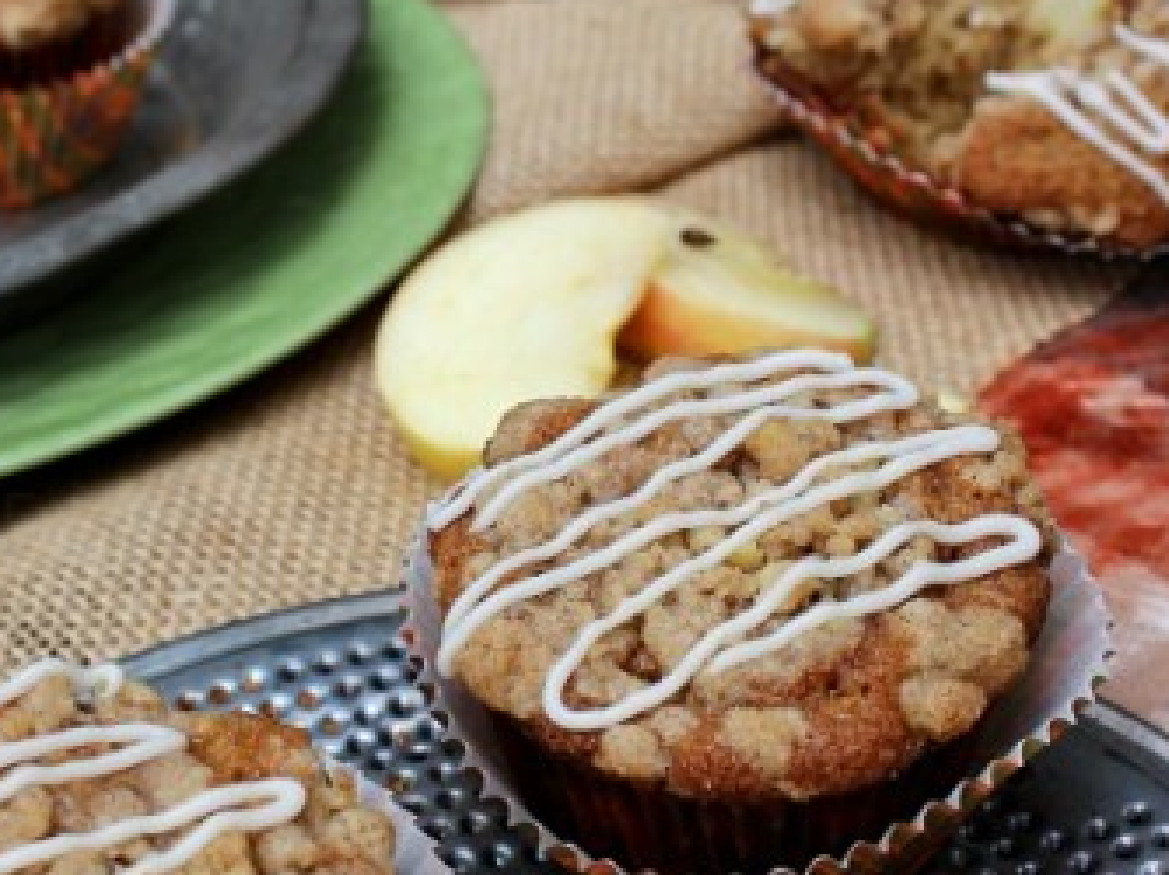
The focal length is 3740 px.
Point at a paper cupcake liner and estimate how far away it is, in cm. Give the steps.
Position in the image: (736, 831)
Edges: (484, 796), (1072, 726)
Apparent size = √((1072 - 484)² + (796 - 726)²) = 592 px
Physical size ≈ 6.6 cm
Depth = focal length · physical size / apparent size = 3740 · 6.6 / 592 = 41.7 cm
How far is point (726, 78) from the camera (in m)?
0.612
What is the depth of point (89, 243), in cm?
52.5
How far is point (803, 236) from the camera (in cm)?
57.2
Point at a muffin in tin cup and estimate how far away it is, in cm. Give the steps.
Position in the image: (750, 631)
Edges: (414, 645), (1100, 617)
Apparent size = √((1100 - 414)² + (645 - 617)²) = 687 px
Physical size ≈ 7.6 cm
Depth = focal length · physical size / apparent size = 3740 · 7.6 / 687 = 41.4 cm
